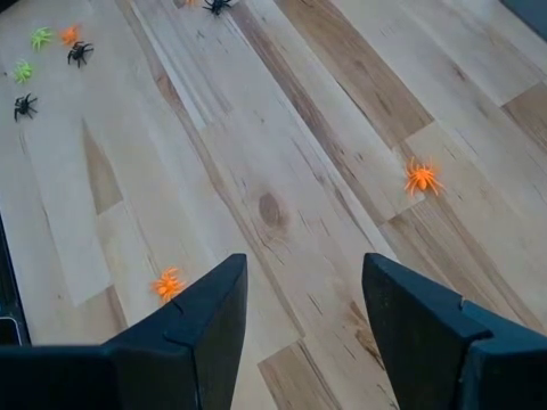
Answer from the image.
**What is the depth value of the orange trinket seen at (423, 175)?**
28.9 centimeters.

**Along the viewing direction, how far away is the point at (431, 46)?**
31.8 centimeters.

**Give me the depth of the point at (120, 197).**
35.5 centimeters.

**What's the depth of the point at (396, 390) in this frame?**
8.5 centimeters.

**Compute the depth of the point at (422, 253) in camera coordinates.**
27.3 centimeters.

